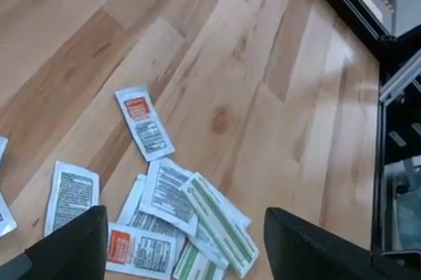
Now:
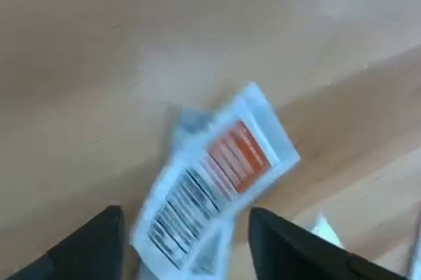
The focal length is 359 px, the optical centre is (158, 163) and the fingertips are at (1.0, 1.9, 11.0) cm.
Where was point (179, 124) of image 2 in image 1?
out of view
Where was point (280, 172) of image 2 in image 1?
[1, 151]
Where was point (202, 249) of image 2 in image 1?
out of view
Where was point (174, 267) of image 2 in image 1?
out of view
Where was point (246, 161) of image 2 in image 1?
out of view
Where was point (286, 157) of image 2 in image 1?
[1, 143]
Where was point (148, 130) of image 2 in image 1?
out of view
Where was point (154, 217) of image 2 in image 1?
out of view
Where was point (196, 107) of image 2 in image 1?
out of view
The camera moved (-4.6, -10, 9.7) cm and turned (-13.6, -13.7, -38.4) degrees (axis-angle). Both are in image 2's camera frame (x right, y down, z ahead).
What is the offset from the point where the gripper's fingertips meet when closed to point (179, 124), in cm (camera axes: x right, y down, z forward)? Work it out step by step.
Match in image 1: out of view, so can't triangulate
Estimated depth ≈ 11.0 cm
Right of the camera = (x − centre x) × depth ÷ focal length = (179 − 158) × 11.0 ÷ 359 = 0.6 cm
Down from the camera = (y − centre y) × depth ÷ focal length = (124 − 163) × 11.0 ÷ 359 = -1.2 cm
Offset = (right, down, depth) − fingertips = (0.6, -1.2, 11.0) − (1.0, 1.9, 11.0) = (-0.4, -3.1, 0.0) cm
Between the fingers? no
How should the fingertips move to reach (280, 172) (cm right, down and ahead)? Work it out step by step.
Match in image 1: (1, 151)
Lens distortion: small
Corrected for the turn = (1, 151) rotated by (13.6, 13.7, 38.4) degrees = (151, 4)
Parallax in y = 4 − 172 = -168 px
Pixels from centre = 4 − 163 = -159 px
Depth = (focal length × move down − pixels from centre × move ahead) ÷ parallax = (359 × (-10) − (-159) × 9.7) ÷ (-168) = (-3590 − (-1542.3)) ÷ (-168) = -2047.7 ÷ (-168) = 12.2 cm
Right of the camera = (x − centre x) × depth ÷ focal length = (280 − 158) × 12.2 ÷ 359 = 4.1 cm
Down from the camera = (y − centre y) × depth ÷ focal length = (172 − 163) × 12.2 ÷ 359 = 0.3 cm
Offset = (right, down, depth) − fingertips = (4.1, 0.3, 12.2) − (1.0, 1.9, 11.0) = (3.1, -1.6, 1.2) cm
Between the fingers? no
